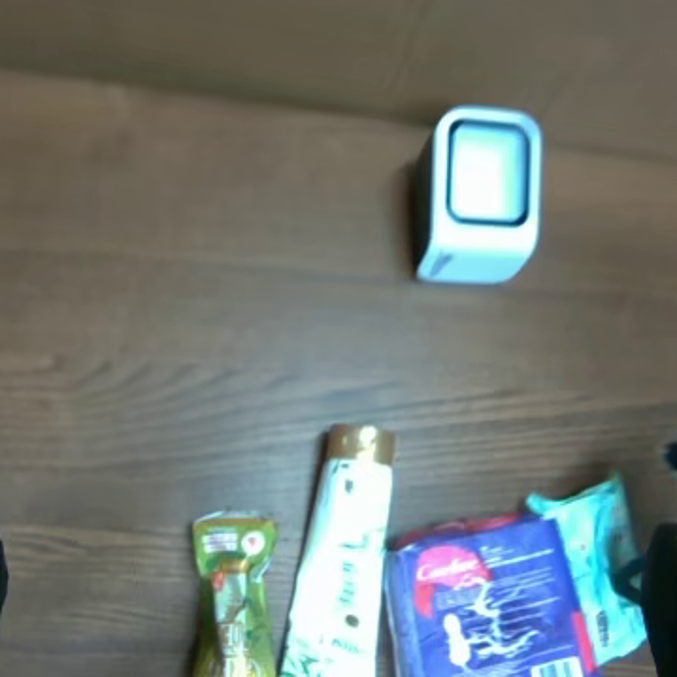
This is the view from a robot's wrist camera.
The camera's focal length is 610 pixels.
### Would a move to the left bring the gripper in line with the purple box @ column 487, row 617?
no

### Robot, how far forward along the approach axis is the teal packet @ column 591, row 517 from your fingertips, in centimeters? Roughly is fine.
29 centimeters

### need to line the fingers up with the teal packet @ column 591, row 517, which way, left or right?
right

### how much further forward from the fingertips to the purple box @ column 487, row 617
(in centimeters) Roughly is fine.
21 centimeters

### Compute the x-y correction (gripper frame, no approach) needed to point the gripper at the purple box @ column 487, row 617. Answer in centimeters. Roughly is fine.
right 11 centimeters, down 26 centimeters

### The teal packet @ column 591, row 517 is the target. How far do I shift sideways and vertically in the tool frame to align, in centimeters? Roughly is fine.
right 21 centimeters, down 26 centimeters

